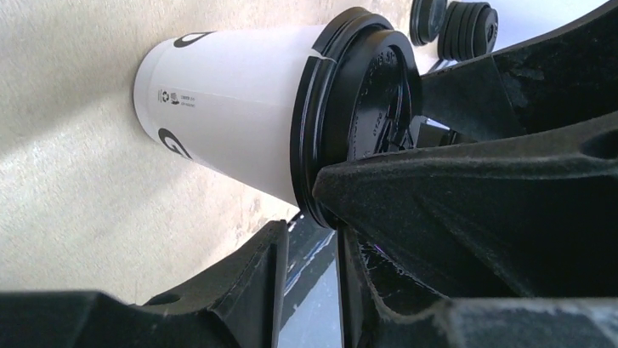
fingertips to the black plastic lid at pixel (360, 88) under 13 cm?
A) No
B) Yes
B)

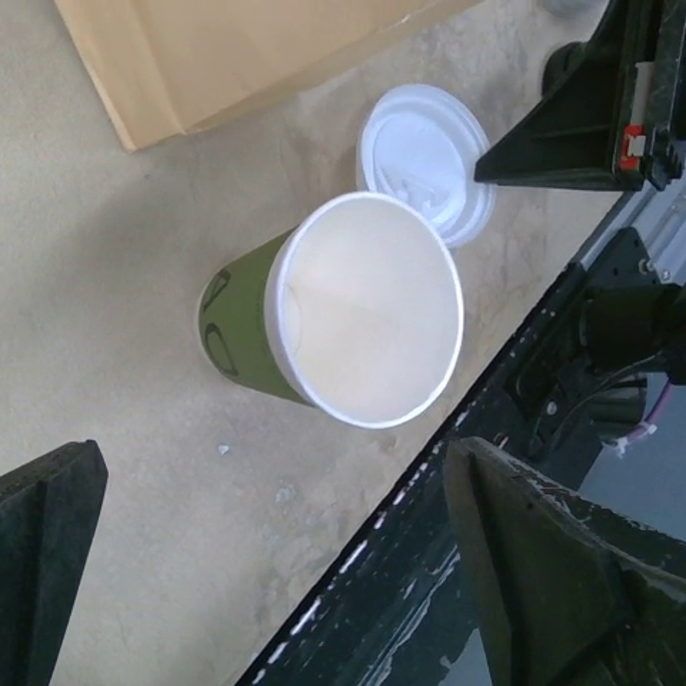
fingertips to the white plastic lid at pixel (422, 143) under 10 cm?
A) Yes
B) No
B)

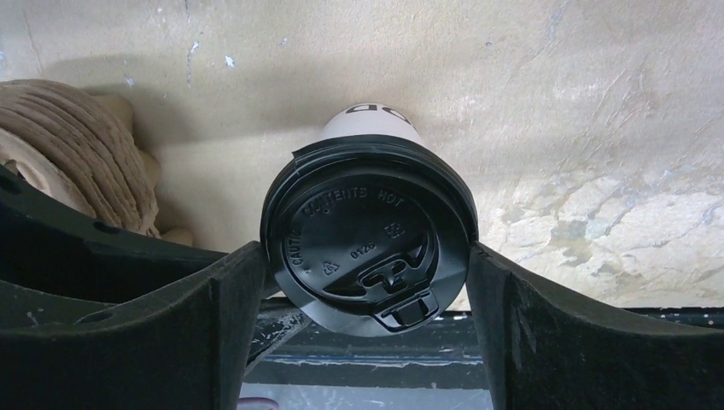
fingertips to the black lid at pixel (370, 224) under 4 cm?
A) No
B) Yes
B)

